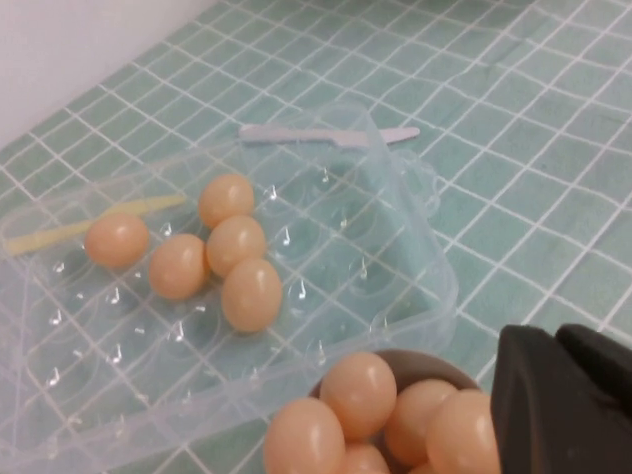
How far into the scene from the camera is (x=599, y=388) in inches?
3.49

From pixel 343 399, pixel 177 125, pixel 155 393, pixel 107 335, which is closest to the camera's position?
pixel 343 399

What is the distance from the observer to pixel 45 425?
43.4 centimetres

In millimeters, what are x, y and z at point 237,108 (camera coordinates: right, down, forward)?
(-80, -131, 624)

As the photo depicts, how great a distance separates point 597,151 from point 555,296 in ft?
0.458

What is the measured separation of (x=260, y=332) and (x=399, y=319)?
100mm

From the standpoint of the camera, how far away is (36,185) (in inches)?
24.41

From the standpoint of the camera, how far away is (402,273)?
443 millimetres

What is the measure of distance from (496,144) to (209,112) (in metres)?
0.292

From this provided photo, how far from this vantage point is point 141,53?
73.7 cm

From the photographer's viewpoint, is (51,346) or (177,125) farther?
(177,125)

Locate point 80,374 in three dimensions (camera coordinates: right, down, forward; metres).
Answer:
(-0.174, 0.102, 0.454)

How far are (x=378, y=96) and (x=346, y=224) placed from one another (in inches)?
6.33

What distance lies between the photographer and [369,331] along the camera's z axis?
0.421 meters

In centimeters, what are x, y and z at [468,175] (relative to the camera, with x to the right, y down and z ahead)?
(12.3, -5.0, 49.1)

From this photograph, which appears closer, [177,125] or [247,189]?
[247,189]

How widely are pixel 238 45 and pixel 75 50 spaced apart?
0.178 meters

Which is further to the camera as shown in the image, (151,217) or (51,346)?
(151,217)

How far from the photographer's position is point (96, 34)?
69.0 cm

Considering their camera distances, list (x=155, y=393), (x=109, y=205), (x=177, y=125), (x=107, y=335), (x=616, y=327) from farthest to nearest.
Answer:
(x=177, y=125) > (x=109, y=205) > (x=107, y=335) > (x=155, y=393) > (x=616, y=327)

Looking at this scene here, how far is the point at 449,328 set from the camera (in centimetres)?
38.6

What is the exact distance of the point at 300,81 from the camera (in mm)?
627

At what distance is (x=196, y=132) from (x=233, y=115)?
0.134 ft
